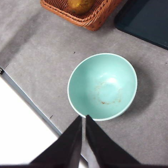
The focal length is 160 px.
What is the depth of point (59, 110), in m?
0.341
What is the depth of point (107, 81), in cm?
32.3
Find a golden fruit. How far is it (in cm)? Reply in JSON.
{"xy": [81, 3], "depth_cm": 37.1}
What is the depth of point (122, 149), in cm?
7.6
